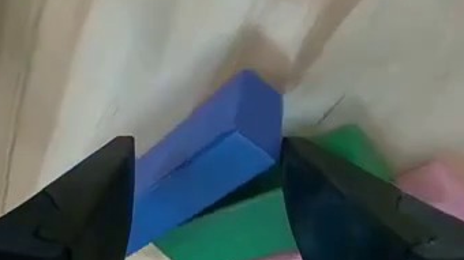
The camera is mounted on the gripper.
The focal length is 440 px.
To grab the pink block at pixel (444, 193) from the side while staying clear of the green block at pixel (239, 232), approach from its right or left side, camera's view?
Right
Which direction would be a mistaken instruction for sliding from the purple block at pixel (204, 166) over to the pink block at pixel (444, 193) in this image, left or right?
Left
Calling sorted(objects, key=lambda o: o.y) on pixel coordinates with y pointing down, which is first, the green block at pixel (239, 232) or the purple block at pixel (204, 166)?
The purple block
